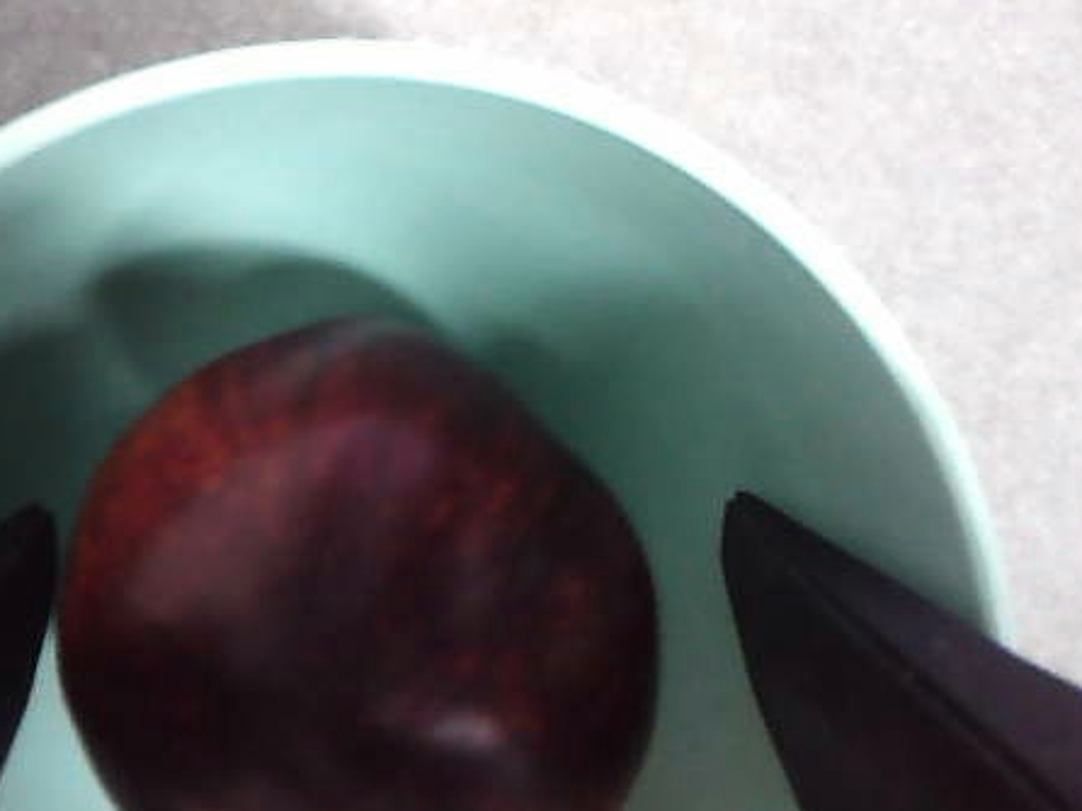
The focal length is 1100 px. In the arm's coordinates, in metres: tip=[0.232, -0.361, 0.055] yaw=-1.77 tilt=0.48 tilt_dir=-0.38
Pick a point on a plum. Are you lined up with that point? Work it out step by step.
Plum: at (357, 588)
Spot straight below the gripper: (403, 531)
Gap right in the picture ≈ -0.007 m
Gap up in the picture ≈ -0.001 m
Picture right, in the arm's axes = (cos(yaw), sin(yaw)) = (cos(-1.77), sin(-1.77)) = (-0.198, -0.980)
Picture up, in the arm's axes = (-sin(yaw), cos(yaw)) = (0.980, -0.198)
Move = gap right × picture right + gap up × picture up = -0.007 × (-0.198, -0.980) + (-0.001) × (0.980, -0.198) = (0.000, 0.007) m
New position = tip + move = (0.232, -0.361) + (0.000, 0.007) = (0.232, -0.354) m
Distance to move = √(0.000² + 0.007²) = 0.007 m
Lined up (within 0.02 m)? 0.007 < 0.02, so yes
